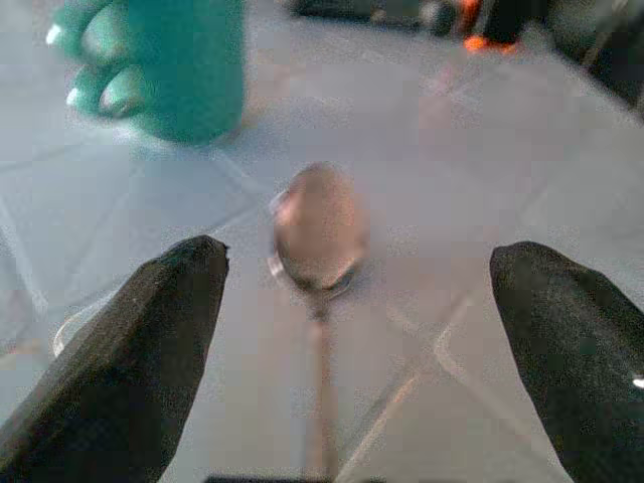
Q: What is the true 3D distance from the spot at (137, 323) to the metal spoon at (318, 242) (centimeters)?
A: 11.1
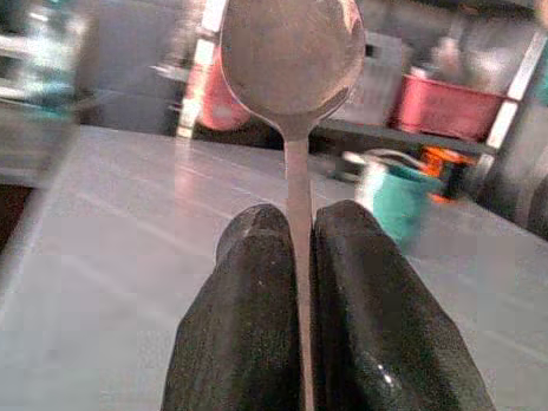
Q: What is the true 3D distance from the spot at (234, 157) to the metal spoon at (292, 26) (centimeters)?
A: 75.9
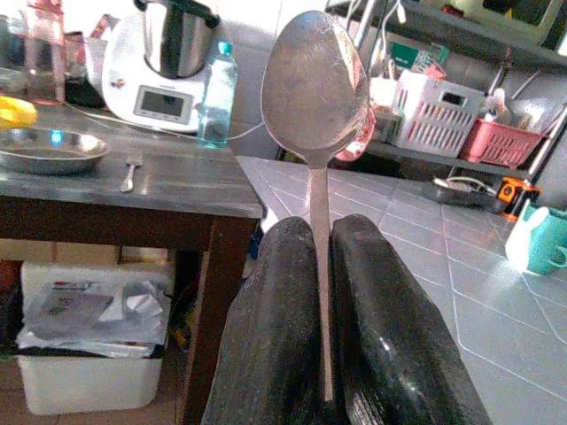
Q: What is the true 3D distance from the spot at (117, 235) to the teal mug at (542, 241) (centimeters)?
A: 63.5
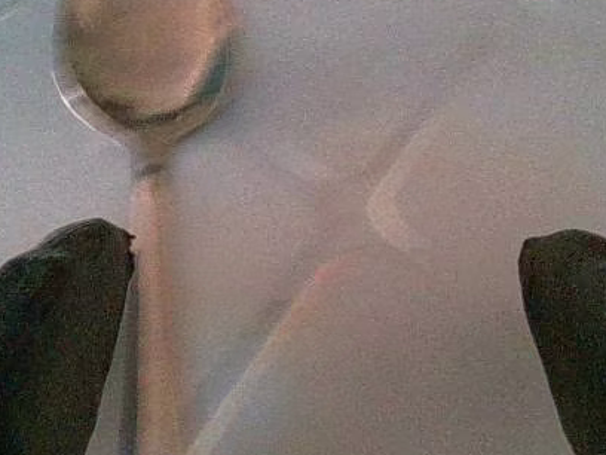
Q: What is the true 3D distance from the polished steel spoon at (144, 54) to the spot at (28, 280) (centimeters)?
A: 6.6
